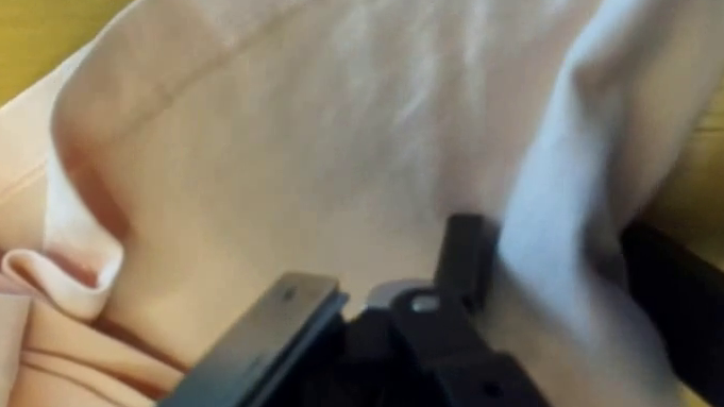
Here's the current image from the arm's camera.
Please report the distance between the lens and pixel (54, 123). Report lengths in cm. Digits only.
16.0
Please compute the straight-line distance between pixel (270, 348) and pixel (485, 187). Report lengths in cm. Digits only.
6.7
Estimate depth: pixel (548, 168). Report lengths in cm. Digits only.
14.5
